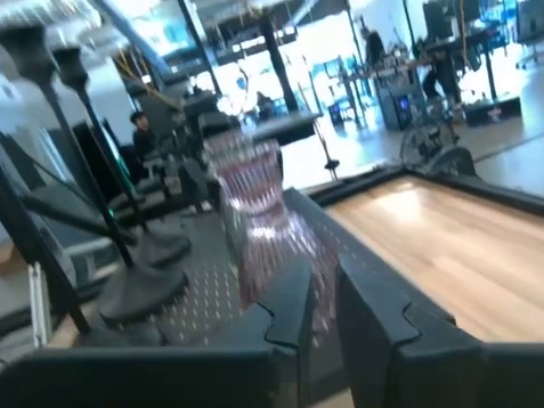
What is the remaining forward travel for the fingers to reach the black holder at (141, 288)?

14.0 cm.

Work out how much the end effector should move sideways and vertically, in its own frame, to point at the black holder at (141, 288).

12.2 cm left, 9.9 cm down.

